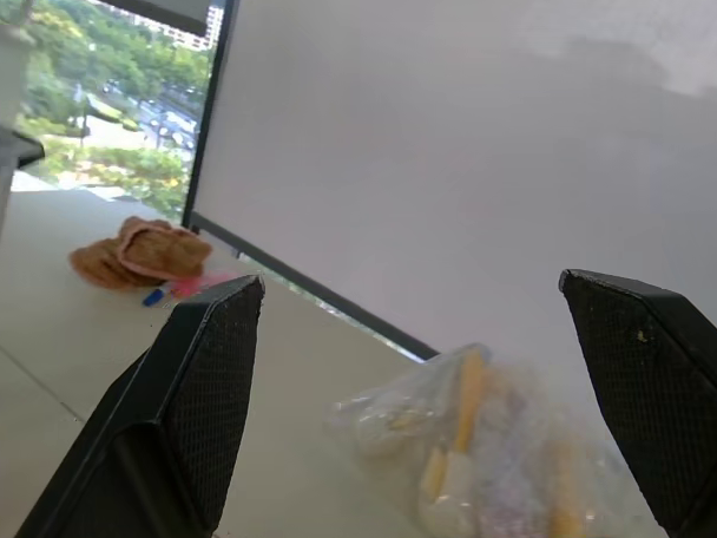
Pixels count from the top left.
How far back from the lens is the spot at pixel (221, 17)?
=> About 825 mm.
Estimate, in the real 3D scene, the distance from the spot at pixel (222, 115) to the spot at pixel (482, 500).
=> About 759 mm.
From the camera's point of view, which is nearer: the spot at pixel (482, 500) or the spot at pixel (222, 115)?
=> The spot at pixel (482, 500).
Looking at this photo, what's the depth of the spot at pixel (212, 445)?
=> About 71 mm.
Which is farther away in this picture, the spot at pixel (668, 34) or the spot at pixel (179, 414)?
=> The spot at pixel (668, 34).
